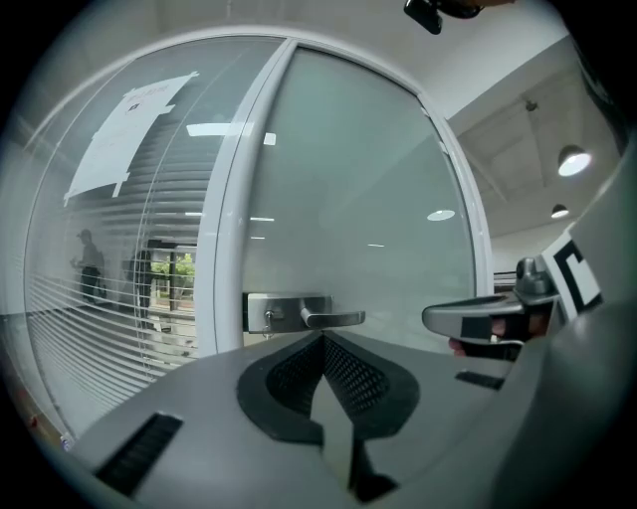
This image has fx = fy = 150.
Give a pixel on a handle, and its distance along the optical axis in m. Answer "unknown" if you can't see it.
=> <318, 316>, 0.22 meters
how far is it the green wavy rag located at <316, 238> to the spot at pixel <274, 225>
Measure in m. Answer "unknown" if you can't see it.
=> unknown
